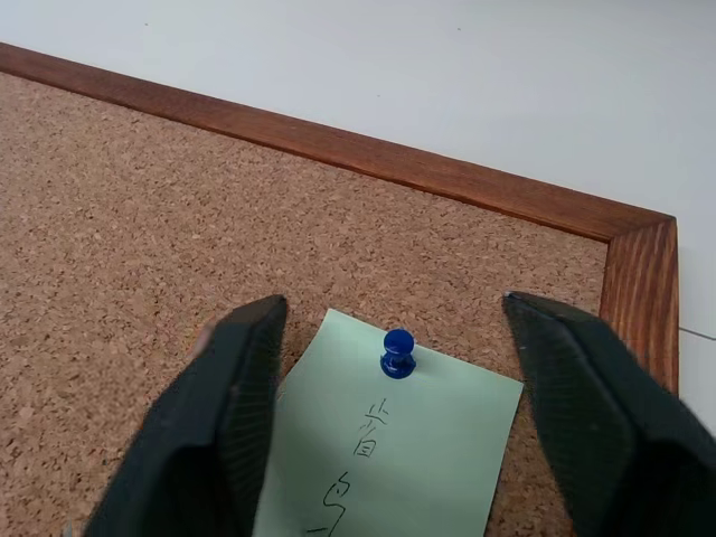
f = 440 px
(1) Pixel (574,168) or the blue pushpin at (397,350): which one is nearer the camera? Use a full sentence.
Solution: Out of pixel (574,168) and the blue pushpin at (397,350), closest to the camera is the blue pushpin at (397,350).
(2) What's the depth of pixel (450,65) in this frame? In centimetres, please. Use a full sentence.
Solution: Measured from the camera, pixel (450,65) is 21.2 centimetres away.
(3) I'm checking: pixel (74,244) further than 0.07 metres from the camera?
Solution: yep
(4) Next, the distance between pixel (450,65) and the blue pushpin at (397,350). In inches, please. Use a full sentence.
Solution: The distance from pixel (450,65) to the blue pushpin at (397,350) is 6.6 inches.
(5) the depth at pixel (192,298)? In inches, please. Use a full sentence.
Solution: In this image, the depth of pixel (192,298) is roughly 4.7 inches.
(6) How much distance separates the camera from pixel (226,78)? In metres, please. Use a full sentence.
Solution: The z-distance from the camera to pixel (226,78) is 0.202 metres.
